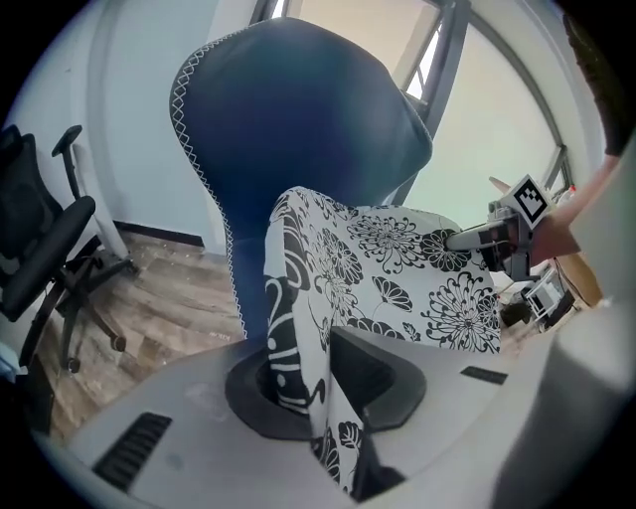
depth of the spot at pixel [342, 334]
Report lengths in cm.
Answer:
9.0 centimetres
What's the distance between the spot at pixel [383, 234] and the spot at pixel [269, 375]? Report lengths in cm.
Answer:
23.2 centimetres
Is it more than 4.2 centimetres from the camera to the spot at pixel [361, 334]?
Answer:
yes
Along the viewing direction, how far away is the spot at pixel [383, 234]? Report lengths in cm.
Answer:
23.2 centimetres
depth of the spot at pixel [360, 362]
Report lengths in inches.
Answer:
2.9 inches
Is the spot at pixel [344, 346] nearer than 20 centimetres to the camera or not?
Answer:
yes
